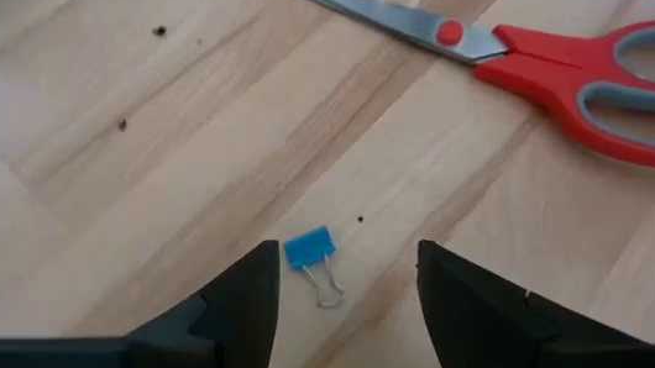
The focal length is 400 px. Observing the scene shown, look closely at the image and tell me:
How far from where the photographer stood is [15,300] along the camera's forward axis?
127 mm

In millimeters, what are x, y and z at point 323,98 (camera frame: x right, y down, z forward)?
(-2, -35, 163)

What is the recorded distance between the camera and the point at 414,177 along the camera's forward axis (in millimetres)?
151

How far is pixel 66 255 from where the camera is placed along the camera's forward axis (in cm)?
13.4

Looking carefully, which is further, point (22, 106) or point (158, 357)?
point (22, 106)

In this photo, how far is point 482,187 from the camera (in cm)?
15.1

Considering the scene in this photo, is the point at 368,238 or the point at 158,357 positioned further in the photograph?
the point at 368,238

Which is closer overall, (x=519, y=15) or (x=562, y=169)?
(x=562, y=169)

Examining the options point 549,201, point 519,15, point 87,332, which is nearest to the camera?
point 87,332

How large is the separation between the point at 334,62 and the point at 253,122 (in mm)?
44

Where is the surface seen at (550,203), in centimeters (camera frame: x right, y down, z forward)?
(8.1, 0.7, 14.9)

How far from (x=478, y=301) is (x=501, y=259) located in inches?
2.88

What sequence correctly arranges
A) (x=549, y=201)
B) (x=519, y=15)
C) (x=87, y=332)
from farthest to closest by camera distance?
(x=519, y=15) > (x=549, y=201) > (x=87, y=332)

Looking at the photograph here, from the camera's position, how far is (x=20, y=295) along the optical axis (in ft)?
0.420

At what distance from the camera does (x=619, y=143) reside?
14.7 cm

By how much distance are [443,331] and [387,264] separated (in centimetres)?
4.8

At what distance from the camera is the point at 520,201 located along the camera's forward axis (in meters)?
0.149

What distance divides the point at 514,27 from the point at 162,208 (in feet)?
0.522

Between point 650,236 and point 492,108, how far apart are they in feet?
0.232

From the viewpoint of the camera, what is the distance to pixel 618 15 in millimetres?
187

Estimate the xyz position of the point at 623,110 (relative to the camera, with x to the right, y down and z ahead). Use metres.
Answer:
(0.118, -0.029, 0.165)

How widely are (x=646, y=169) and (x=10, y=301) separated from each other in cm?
23.2

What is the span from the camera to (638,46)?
0.175 metres
